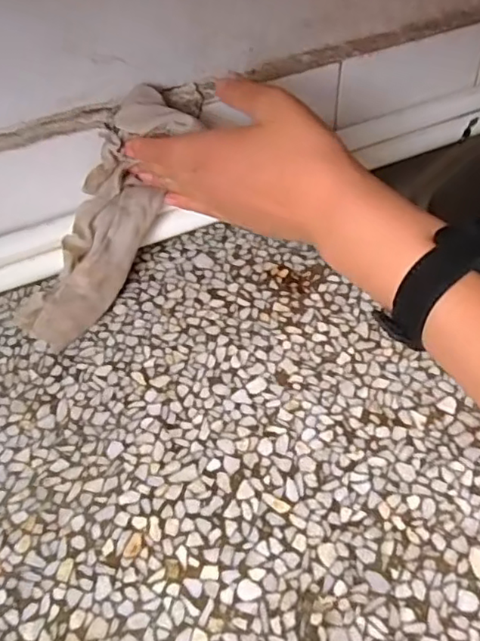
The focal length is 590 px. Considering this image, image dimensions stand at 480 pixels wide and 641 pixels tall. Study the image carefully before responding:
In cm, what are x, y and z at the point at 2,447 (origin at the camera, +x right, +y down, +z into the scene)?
(-14.2, 7.5, 36.0)

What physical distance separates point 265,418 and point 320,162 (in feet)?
0.51

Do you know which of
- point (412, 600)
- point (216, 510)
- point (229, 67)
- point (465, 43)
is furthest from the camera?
point (465, 43)

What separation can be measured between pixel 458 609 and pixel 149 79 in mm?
371

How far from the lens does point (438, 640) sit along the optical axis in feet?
0.96

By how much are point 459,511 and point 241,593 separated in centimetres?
12.4

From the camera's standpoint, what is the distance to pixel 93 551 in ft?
1.05

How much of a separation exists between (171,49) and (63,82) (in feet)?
0.26

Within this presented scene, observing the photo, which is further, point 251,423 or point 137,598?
point 251,423

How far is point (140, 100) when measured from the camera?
39.0 cm

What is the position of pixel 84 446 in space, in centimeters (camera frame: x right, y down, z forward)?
(-9.3, 7.4, 35.9)

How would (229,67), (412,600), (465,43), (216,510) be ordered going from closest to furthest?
(412,600), (216,510), (229,67), (465,43)

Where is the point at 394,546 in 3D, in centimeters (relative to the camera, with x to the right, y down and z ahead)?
(7.9, 11.5, 31.8)

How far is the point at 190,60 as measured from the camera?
1.354 feet

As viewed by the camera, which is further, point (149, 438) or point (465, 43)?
point (465, 43)

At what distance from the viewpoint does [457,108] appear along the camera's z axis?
1.699 feet

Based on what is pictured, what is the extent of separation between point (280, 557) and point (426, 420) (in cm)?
11.9

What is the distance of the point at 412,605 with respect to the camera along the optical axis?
30.1 cm

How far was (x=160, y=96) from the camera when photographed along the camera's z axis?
397 millimetres

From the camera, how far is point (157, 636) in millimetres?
296

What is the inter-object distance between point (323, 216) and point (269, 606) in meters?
0.20

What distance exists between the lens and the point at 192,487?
34.1 centimetres

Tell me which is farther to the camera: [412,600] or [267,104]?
[267,104]
